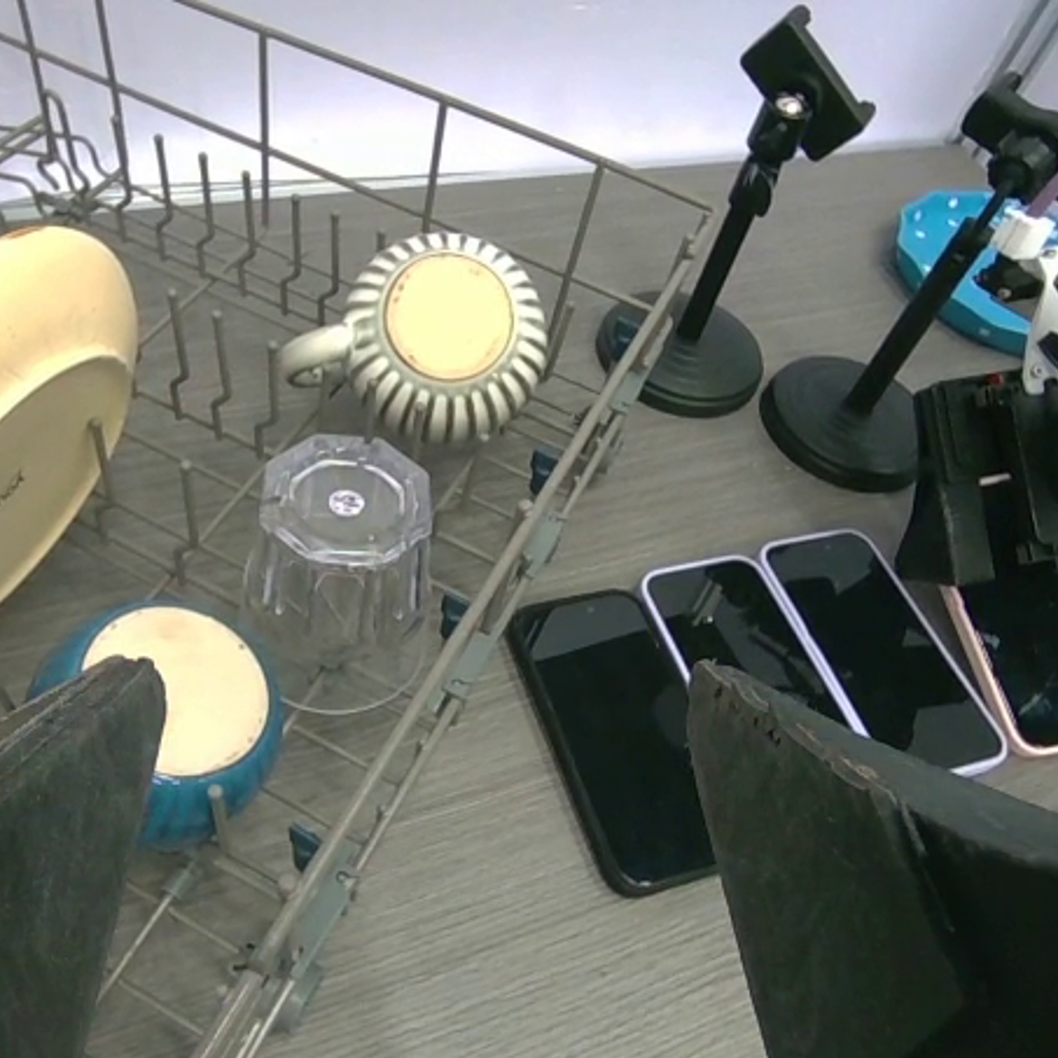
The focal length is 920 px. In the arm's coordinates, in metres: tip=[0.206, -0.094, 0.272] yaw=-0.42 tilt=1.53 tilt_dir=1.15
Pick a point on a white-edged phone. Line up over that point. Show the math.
White-edged phone: at (916, 701)
Where the gripper would land: (348, 1016)
Error right in the picture ≈ 0.277 m
Error up in the picture ≈ 0.149 m
Picture right, in the arm's axes = (cos(yaw), sin(yaw)) = (cos(-0.42), sin(-0.42)) = (0.913, -0.408)
Picture up, in the arm's axes = (-sin(yaw), cos(yaw)) = (0.408, 0.913)
Move = error right × picture right + error up × picture up = 0.277 × (0.913, -0.408) + 0.149 × (0.408, 0.913) = (0.314, 0.023) m
Target = tip + move = (0.206, -0.094) + (0.314, 0.023) = (0.520, -0.071) m
Length of the move = √(0.314² + 0.023²) = 0.315 m
Lined up to begin with (within 0.02 m)? 0.315 ≥ 0.02, so no
